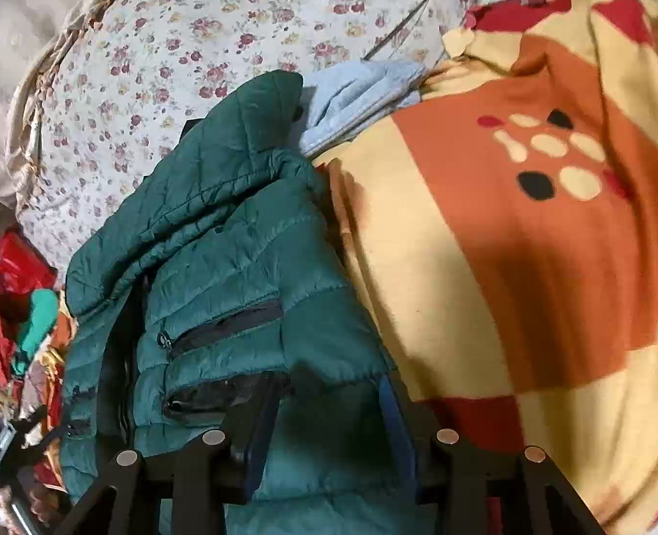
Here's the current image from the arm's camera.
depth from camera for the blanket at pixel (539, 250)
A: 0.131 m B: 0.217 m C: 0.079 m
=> A: 0.131 m
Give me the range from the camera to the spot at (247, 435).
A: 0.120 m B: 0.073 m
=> B: 0.073 m
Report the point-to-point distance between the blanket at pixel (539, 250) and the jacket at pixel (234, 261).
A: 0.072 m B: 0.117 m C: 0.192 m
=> C: 0.192 m
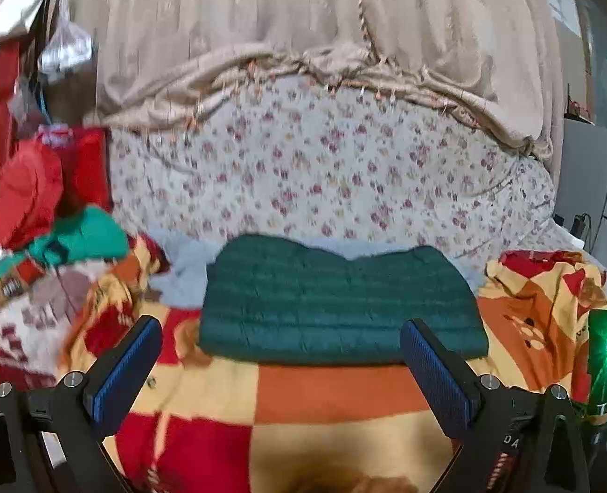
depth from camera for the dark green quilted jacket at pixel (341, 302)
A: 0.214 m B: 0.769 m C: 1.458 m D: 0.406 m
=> D: 0.406 m
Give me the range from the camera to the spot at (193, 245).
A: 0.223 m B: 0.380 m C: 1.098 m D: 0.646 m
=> D: 0.646 m
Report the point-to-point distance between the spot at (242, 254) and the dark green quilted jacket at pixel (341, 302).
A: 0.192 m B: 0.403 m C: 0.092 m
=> A: 0.192 m
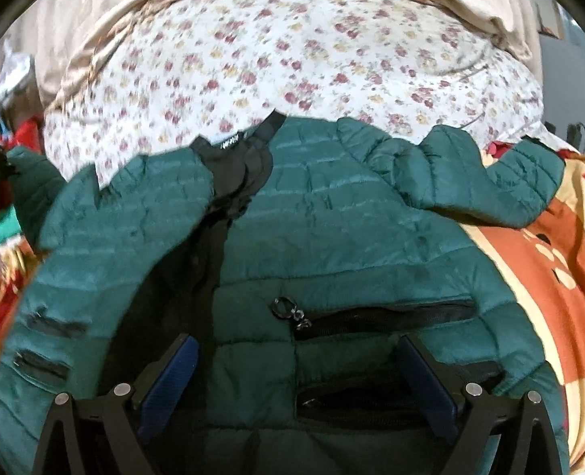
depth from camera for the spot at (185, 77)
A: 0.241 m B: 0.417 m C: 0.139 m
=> B: 0.417 m
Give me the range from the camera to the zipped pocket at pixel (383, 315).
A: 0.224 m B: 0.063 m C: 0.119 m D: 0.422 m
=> C: 0.119 m
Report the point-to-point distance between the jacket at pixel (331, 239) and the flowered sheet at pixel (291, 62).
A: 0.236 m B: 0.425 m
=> B: 0.425 m
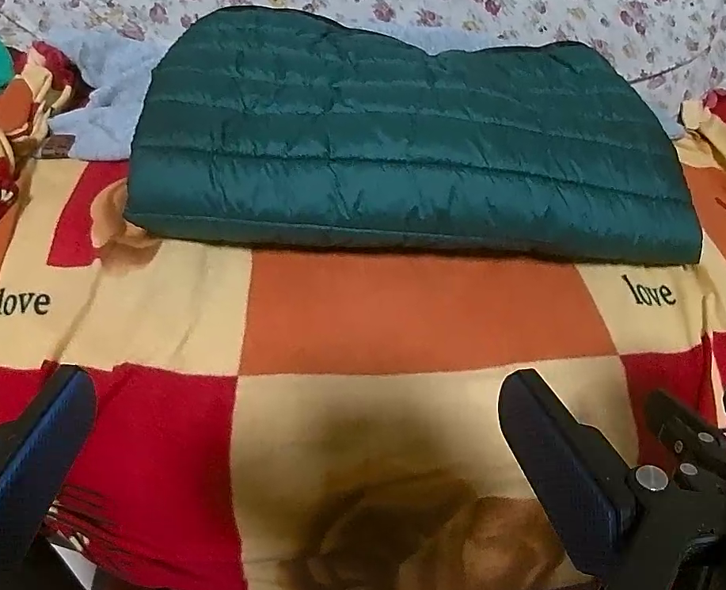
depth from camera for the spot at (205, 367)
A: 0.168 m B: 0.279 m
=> B: 0.279 m
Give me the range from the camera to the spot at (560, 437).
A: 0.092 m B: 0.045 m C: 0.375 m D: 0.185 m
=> A: 0.092 m
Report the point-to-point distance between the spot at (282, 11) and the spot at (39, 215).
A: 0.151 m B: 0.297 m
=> B: 0.297 m
